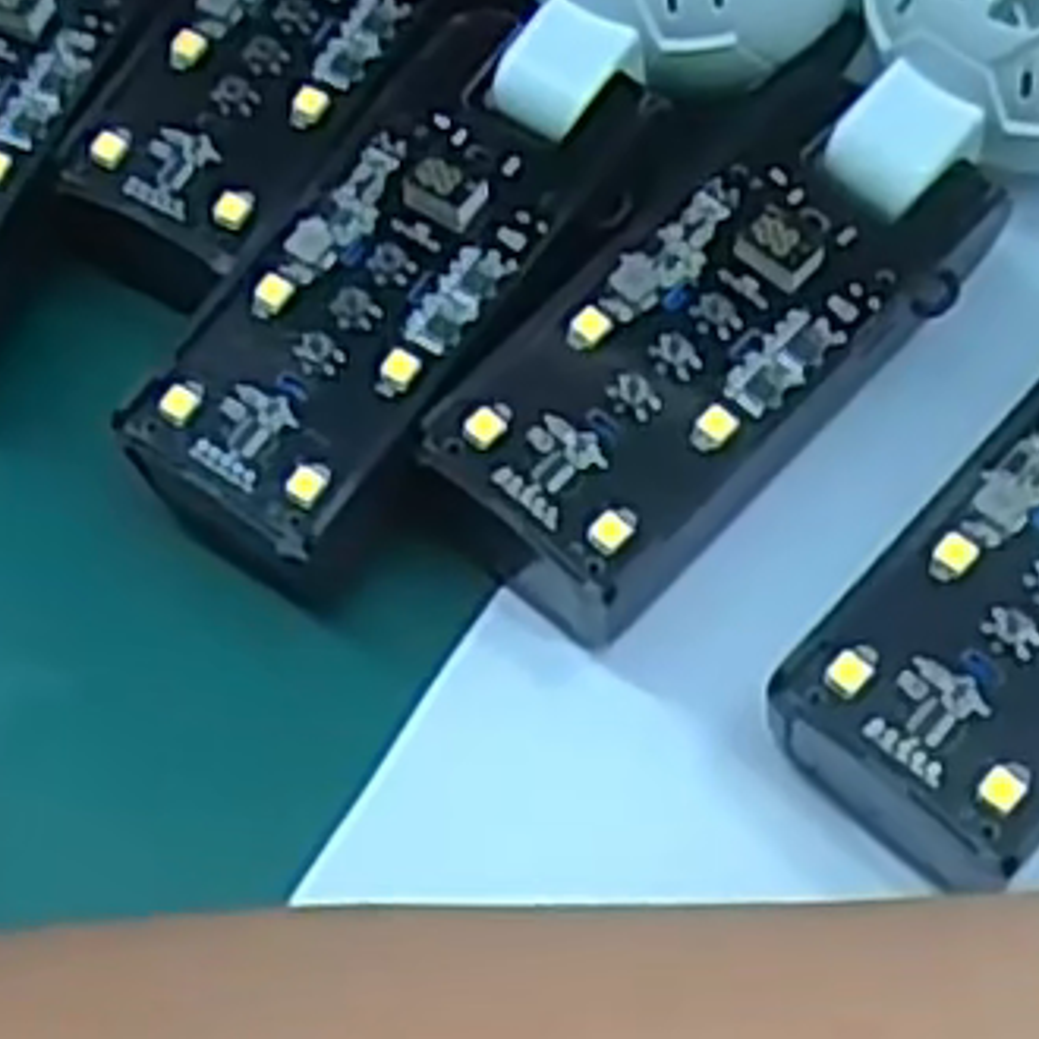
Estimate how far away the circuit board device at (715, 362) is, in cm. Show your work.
Opposite edges: (974, 165), (533, 607)
True size ≈ 10.8 cm
Size in the image = √((974 − 533)² + (607 − 165)²) = 624 px
Focal length ≈ 1830 px
Depth = focal length × true size ÷ size in the image = 1830 × 10.8 ÷ 624 = 31.7 cm
